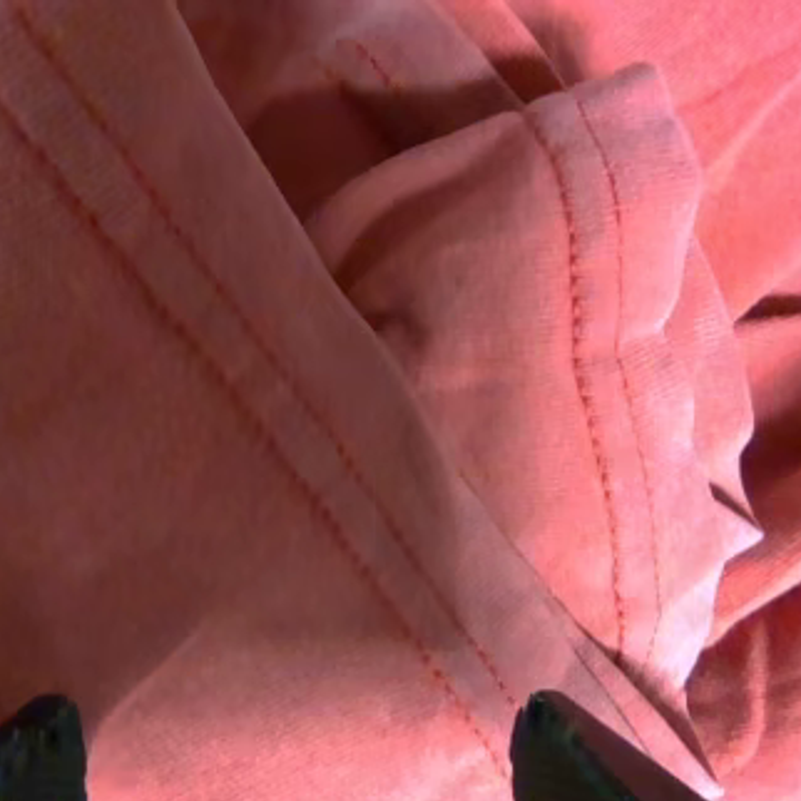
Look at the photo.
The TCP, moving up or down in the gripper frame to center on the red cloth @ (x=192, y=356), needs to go 39 mm up.
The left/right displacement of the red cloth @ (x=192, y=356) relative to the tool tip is 12 mm left.
